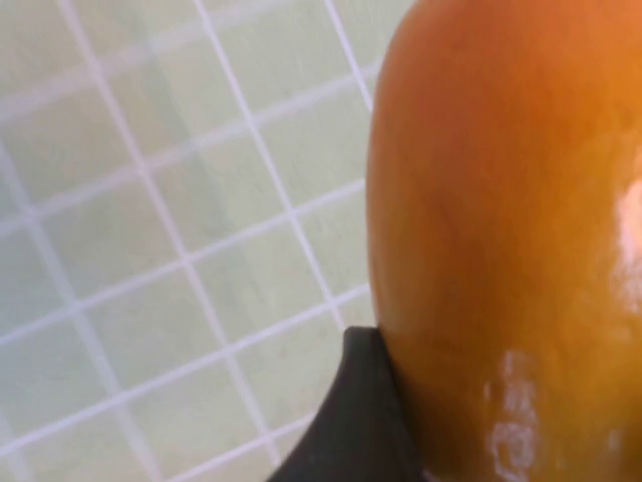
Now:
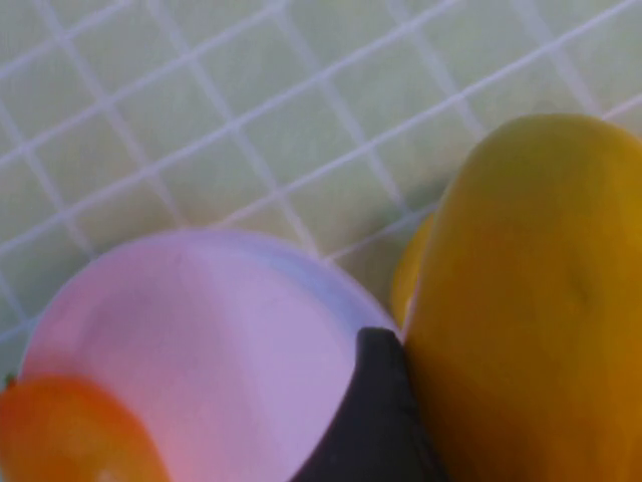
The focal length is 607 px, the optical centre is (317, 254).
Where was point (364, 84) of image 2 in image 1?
[256, 382]
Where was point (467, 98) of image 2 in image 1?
hidden
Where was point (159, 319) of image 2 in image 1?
out of view
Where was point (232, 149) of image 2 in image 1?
[96, 446]
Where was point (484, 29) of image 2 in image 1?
hidden
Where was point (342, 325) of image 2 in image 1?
out of view
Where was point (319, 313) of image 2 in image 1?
out of view
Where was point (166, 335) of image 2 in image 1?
out of view
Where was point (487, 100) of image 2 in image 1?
hidden
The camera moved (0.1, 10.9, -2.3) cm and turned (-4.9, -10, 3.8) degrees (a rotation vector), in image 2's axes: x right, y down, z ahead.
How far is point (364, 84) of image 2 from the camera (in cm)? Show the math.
Same point in image 1: (256, 382)
Lens distortion: small
Without the rotation = (256, 382) rotated by (4.9, 10, -3.8) degrees = (369, 329)
Parallax in y = 329 − 84 = 245 px
Pixels from centre = 329 − 254 = 75 px
Depth = (focal length × move down − pixels from centre × move ahead) / parallax = (607 × 10.9 − 75 × (-2.3)) / 245 = (6616.3 − (-172.5)) / 245 = 6788.8 / 245 = 27.7 cm
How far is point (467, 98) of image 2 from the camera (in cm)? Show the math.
Same point in image 1: hidden, so can't triangulate
Depth ≈ 27.4 cm
